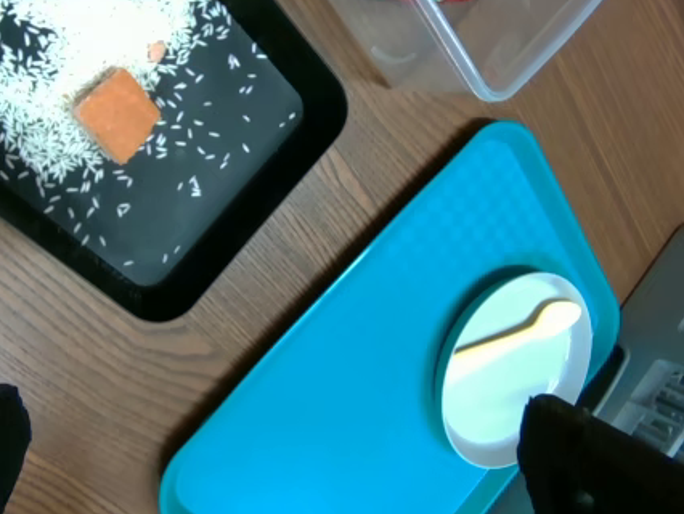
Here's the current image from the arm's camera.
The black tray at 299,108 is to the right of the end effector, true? yes
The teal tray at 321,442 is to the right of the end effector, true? yes
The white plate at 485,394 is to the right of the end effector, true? yes
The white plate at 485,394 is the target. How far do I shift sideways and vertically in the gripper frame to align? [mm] right 193 millimeters, then down 275 millimeters
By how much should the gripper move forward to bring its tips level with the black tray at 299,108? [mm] ~281 millimeters
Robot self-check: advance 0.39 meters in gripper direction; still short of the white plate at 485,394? no
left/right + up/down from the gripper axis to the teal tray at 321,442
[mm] right 38 millimeters, then down 264 millimeters
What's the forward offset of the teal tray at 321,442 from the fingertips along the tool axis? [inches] ~8.9 inches
